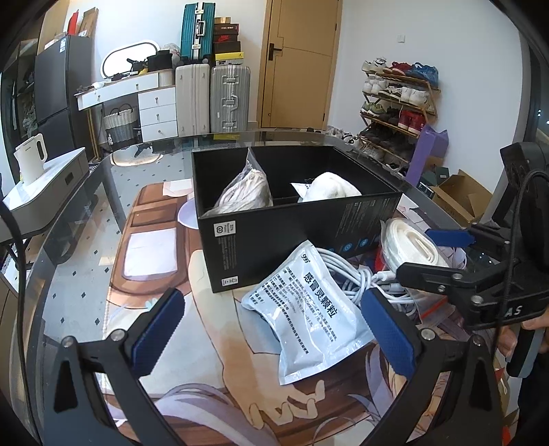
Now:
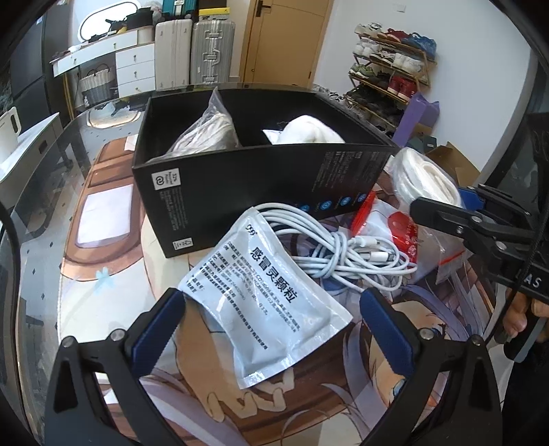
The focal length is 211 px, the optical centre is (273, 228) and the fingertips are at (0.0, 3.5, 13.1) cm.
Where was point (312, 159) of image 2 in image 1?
[335, 211]
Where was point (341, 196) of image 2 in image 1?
[360, 239]
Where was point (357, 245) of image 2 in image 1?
[378, 279]
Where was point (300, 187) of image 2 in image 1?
[326, 234]
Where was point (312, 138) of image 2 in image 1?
[335, 192]
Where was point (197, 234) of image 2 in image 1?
[242, 273]
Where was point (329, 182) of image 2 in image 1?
[349, 228]
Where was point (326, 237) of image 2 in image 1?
[354, 273]
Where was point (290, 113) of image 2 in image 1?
[314, 167]
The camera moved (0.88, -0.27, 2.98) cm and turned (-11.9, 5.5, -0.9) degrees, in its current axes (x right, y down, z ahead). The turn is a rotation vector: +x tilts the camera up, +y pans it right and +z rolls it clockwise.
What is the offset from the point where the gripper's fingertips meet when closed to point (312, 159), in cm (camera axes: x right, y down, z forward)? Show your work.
Same point in image 1: (335, 211)
Lens distortion: small
Corrected for the turn = (335, 211) rotated by (11.9, -5.5, 0.9) degrees = (316, 167)
Parallax in y = 167 − 159 = 8 px, too small to triangulate
Depth ≈ 11.5 cm
Right of the camera ≈ 2.2 cm
Down from the camera ≈ -4.0 cm
From the fingertips = (right, down, depth) − fingertips = (2.2, -4.0, 11.5) − (0.0, 3.5, 13.1) = (2.2, -7.5, -1.6) cm
Between the fingers? no
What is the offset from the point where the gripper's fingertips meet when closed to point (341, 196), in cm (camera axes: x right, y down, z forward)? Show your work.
Same point in image 1: (360, 239)
Lens distortion: small
Corrected for the turn = (360, 239) rotated by (11.9, -5.5, 0.9) degrees = (338, 196)
Parallax in x = 338 − 341 = -3 px, too small to triangulate
Depth ≈ 15.9 cm
Right of the camera ≈ 5.4 cm
Down from the camera ≈ -2.5 cm
From the fingertips = (right, down, depth) − fingertips = (5.4, -2.5, 15.9) − (0.0, 3.5, 13.1) = (5.4, -6.0, 2.8) cm
Between the fingers? no
